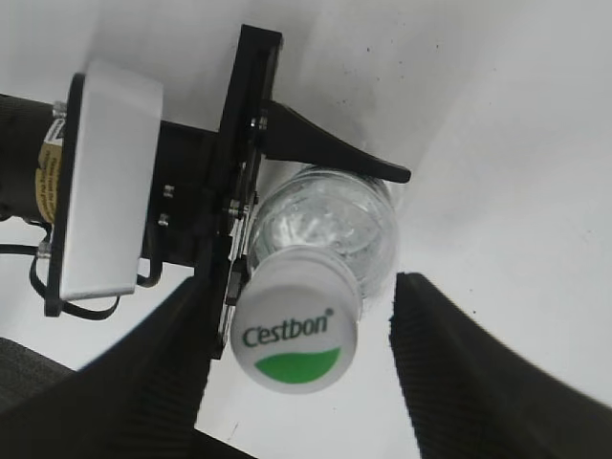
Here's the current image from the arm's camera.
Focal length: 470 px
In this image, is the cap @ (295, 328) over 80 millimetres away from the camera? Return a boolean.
True
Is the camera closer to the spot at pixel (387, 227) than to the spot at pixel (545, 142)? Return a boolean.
True
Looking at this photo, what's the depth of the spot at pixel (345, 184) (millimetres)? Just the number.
184
